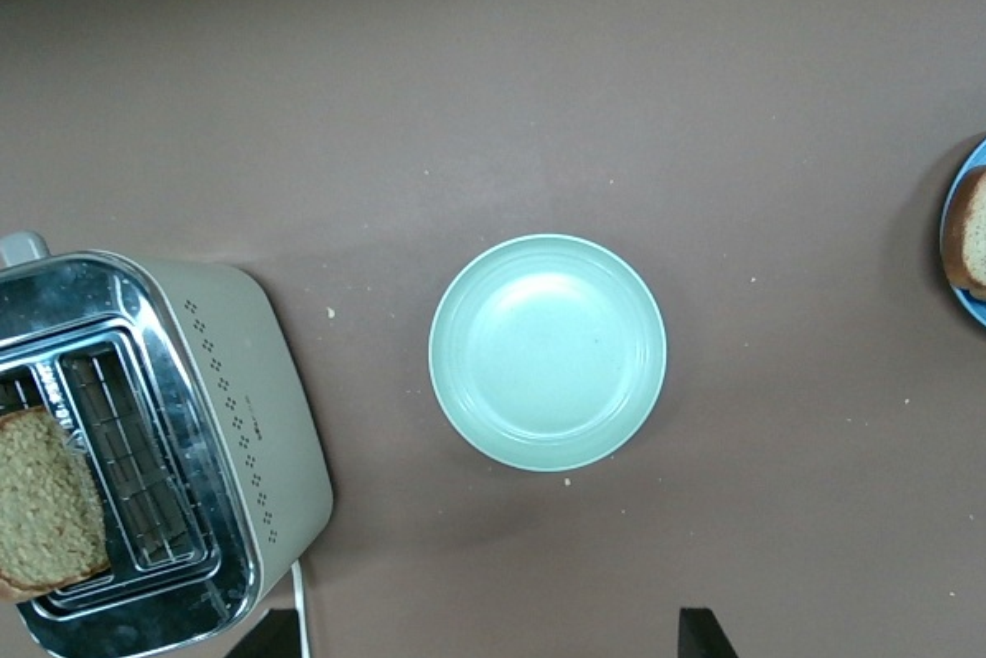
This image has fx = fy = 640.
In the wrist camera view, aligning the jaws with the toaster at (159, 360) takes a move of twenty-one centimetres left and six centimetres up.
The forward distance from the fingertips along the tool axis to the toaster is twenty-one centimetres.
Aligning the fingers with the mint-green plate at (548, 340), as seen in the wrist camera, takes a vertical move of six centimetres up.
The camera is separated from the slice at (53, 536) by thirty-seven centimetres.
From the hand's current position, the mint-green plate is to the right.
